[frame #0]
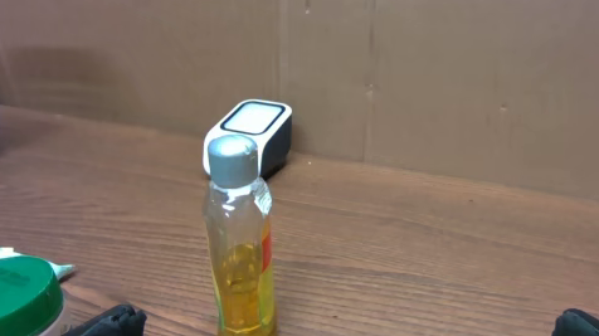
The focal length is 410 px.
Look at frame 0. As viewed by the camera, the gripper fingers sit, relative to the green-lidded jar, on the right.
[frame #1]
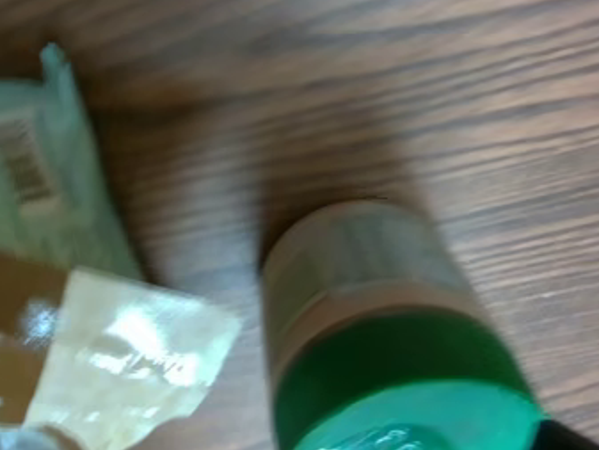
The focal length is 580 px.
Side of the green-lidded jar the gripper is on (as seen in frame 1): left
